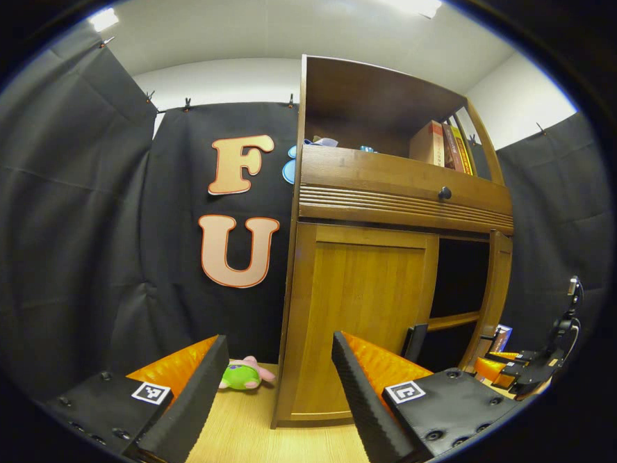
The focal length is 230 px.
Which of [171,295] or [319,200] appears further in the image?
[171,295]

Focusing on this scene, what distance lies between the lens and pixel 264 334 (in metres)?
0.806

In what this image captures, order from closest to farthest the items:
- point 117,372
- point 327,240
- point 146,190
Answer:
1. point 327,240
2. point 117,372
3. point 146,190

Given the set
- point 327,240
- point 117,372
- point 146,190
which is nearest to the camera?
point 327,240

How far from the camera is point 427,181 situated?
1.285 ft

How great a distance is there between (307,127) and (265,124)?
245 mm

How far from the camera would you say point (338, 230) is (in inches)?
14.25

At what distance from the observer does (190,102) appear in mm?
913

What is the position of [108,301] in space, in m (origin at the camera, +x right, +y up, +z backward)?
(-0.681, -0.277, -0.495)

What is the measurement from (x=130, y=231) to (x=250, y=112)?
2.665ft

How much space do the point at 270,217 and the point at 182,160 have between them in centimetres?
52.7

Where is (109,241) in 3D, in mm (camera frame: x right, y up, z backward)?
(-685, -36, -542)

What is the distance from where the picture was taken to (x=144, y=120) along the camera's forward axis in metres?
0.702

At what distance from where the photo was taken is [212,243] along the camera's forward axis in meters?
0.803

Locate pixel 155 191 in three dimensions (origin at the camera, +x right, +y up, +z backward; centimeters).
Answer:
(-63.4, 19.8, -75.7)

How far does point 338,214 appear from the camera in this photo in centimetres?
36.1

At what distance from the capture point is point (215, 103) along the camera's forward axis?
90.9 cm

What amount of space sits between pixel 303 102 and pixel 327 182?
0.256 metres

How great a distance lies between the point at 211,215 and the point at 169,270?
0.322m

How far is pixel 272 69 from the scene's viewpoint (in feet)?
3.323

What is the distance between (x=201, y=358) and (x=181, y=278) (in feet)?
2.803

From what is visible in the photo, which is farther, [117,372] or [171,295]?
[171,295]

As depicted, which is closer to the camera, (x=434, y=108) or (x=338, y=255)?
(x=338, y=255)
